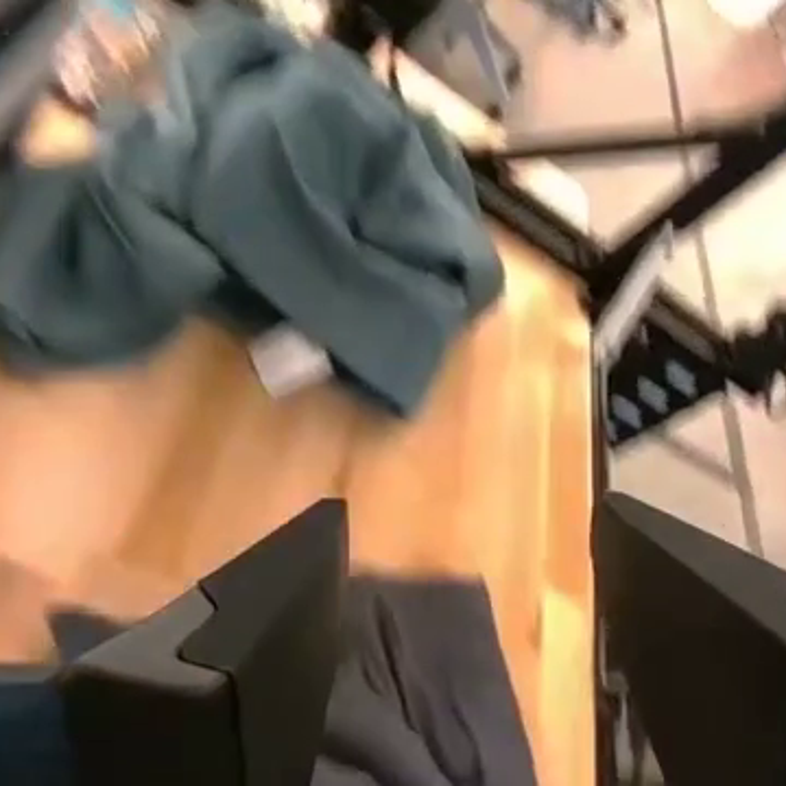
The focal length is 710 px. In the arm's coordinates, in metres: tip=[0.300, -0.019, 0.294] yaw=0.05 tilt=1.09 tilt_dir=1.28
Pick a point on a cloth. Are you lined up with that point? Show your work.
Cloth: pixel (269, 206)
Going straight down, the gripper lands at: (55, 780)
Gap right in the picture ≈ 0.021 m
Gap up in the picture ≈ 0.302 m
Picture right, in the arm's axes = (cos(yaw), sin(yaw)) = (cos(0.05), sin(0.05)) = (0.999, 0.050)
Picture up, in the arm's axes = (-sin(yaw), cos(yaw)) = (-0.050, 0.999)
Move = gap right × picture right + gap up × picture up = 0.021 × (0.999, 0.050) + 0.302 × (-0.050, 0.999) = (0.006, 0.303) m
New position = tip + move = (0.300, -0.019) + (0.006, 0.303) = (0.306, 0.284) m
Distance to move = √(0.006² + 0.303²) = 0.303 m
Lined up (within 0.02 m)? 0.303 ≥ 0.02, so no
